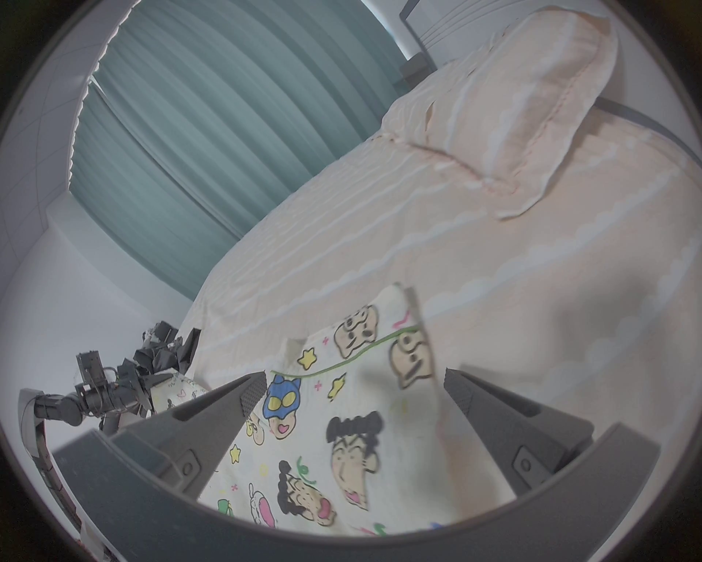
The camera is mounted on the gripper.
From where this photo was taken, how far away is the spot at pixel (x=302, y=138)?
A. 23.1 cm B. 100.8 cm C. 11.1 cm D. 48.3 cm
B. 100.8 cm

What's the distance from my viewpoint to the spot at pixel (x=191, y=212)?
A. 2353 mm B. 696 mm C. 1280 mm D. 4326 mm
C. 1280 mm

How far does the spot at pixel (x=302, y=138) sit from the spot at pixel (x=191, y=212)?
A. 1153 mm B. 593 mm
A. 1153 mm

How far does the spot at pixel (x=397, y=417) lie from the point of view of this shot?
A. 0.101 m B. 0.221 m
A. 0.101 m

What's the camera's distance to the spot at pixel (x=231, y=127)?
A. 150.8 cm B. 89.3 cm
B. 89.3 cm

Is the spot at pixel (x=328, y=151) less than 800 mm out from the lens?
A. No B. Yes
A. No

